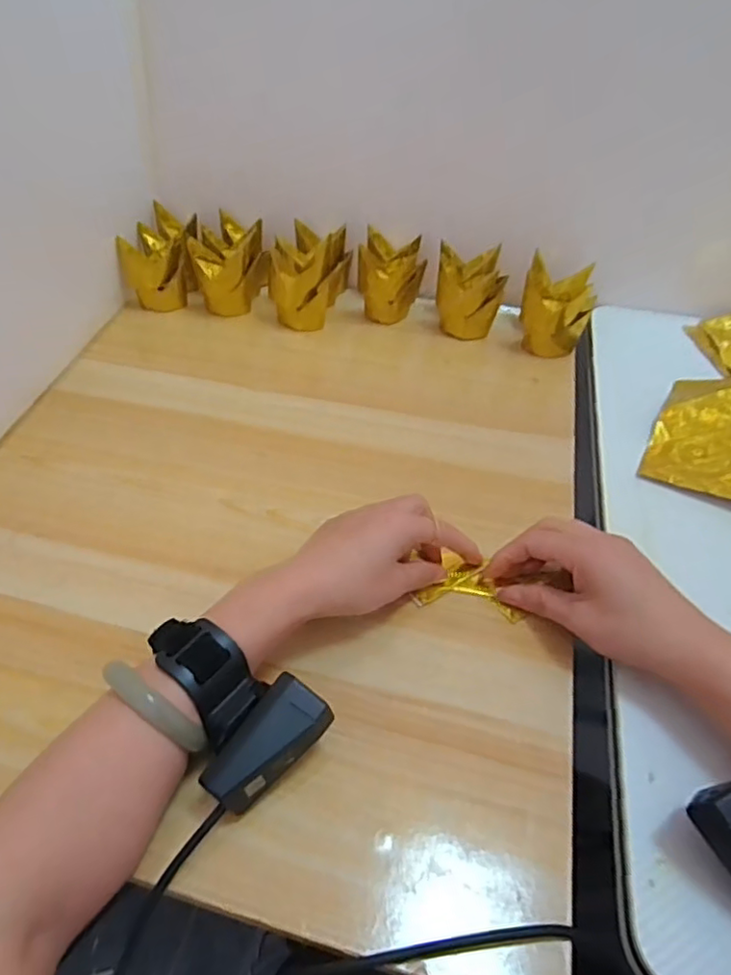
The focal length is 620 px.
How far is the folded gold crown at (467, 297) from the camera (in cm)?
60.3
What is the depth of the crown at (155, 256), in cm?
65.5
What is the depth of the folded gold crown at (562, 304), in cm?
58.9
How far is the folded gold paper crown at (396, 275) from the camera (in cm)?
62.6
